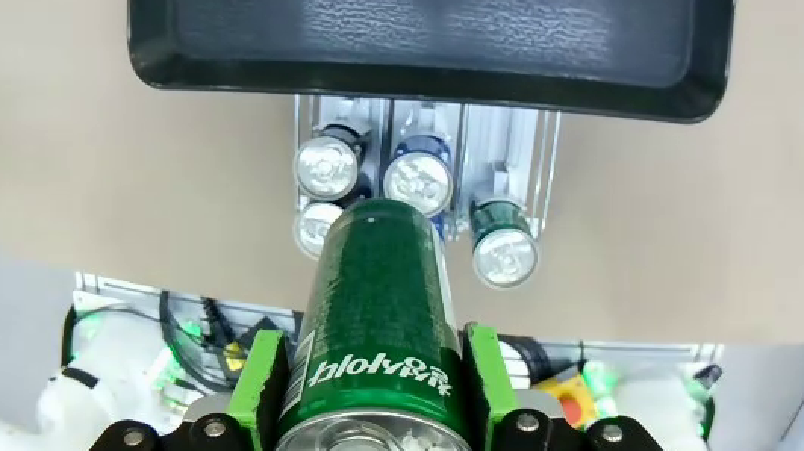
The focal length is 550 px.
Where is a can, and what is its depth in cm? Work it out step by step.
Position in the image: (506, 251)
Endpoints: (474, 245), (534, 242)
Span in pixels = sqrt((534 - 474)^2 + (245 - 242)^2) = 60 px
Real span ≈ 4.7 cm
Depth = focal length * real span / span in pixels = 550 * 4.7 / 60 = 43.1 cm
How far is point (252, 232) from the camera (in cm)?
59.4
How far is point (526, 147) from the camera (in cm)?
53.0
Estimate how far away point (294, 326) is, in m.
0.78
